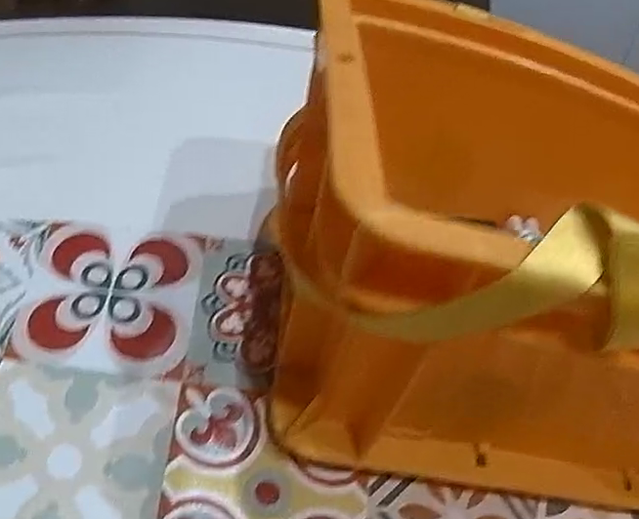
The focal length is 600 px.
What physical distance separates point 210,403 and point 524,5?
90.9cm

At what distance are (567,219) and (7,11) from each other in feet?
3.811

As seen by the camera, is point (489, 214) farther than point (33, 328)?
Yes

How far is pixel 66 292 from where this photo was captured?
30.2 cm

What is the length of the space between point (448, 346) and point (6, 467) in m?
0.195

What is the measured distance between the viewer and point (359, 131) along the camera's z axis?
0.188 meters

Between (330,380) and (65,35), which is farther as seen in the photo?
(65,35)

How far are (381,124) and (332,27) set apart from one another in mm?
96

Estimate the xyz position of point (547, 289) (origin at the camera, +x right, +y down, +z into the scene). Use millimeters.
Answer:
(65, 5, 163)

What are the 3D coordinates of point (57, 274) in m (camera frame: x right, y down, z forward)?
(-0.142, 0.005, 0.309)

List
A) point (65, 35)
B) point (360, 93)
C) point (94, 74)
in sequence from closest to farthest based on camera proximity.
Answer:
point (360, 93)
point (94, 74)
point (65, 35)

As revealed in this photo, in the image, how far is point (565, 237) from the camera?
0.165 metres

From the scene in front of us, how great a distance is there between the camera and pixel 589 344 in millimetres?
183

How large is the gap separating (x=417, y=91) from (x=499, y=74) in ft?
0.154

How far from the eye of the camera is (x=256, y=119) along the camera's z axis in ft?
1.448

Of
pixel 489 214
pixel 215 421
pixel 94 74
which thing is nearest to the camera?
pixel 215 421

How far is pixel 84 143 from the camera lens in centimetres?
39.3

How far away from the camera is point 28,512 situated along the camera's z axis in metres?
0.217

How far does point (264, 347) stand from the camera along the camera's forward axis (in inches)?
11.84

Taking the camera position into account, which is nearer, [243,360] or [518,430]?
[518,430]

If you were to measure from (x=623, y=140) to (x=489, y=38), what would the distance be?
0.102 meters

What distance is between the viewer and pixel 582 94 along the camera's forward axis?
309mm

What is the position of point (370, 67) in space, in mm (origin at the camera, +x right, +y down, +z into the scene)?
(32, -102, 309)
